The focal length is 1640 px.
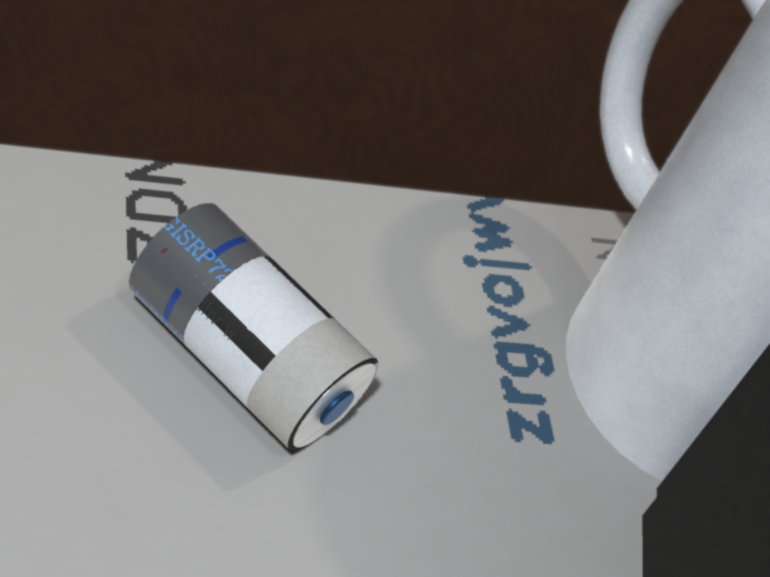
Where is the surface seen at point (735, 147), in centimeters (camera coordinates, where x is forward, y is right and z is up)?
(31.4, 6.7, 2.7)

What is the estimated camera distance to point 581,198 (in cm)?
77.6

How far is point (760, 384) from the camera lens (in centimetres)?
31.4

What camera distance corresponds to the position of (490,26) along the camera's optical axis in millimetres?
680

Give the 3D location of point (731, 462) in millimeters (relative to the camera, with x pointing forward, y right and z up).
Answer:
(318, 67, -34)

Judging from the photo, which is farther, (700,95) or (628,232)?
(700,95)

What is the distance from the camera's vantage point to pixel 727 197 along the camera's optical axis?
0.318 m

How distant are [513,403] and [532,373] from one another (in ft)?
0.035

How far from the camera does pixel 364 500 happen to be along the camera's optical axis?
341 mm

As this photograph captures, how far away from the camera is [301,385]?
1.071ft

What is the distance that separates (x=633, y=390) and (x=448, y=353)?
0.142 ft

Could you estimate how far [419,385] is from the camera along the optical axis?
0.364 meters

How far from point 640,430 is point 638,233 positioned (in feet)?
0.145

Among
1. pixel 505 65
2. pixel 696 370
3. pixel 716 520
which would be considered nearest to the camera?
pixel 716 520

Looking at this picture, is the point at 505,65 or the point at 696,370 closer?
the point at 696,370

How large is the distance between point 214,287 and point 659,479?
0.363 feet

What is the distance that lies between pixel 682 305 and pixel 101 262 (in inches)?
4.97

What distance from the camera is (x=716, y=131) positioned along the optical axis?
0.321 meters

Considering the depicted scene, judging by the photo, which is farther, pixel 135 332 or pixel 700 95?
pixel 700 95

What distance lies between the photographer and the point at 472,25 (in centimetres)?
67.9

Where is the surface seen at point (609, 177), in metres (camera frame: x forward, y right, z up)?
(0.766, 0.105, 0.052)

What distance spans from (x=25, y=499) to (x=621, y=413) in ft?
0.430

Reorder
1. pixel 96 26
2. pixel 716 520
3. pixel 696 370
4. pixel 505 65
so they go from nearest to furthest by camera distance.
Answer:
pixel 716 520, pixel 696 370, pixel 96 26, pixel 505 65
